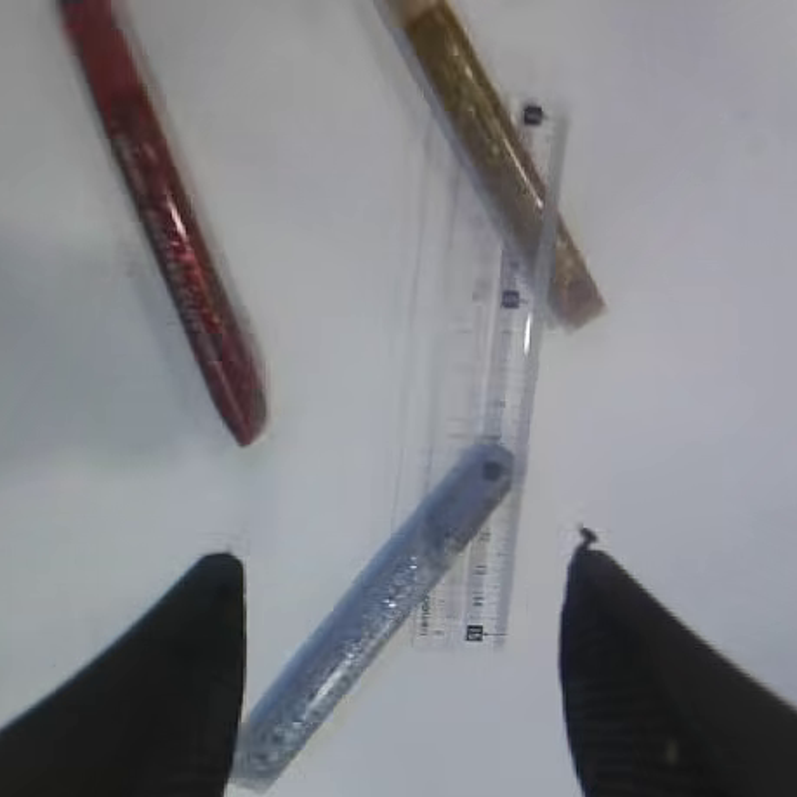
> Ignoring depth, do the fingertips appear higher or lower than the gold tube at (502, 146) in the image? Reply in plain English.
In the image, the fingertips appear lower than the gold tube at (502, 146).
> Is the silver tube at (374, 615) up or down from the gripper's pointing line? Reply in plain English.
In the gripper's frame, pointing straight at the silver tube at (374, 615) requires the gripper to move down.
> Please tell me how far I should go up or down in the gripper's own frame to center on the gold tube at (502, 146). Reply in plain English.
The up/down offset of the gold tube at (502, 146) from the tool axis, in the end effector's frame, is 5.0cm up.
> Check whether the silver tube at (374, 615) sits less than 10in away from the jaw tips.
yes
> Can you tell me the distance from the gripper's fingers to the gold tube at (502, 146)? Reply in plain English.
The distance from the fingertips to the gold tube at (502, 146) is 15.3cm.
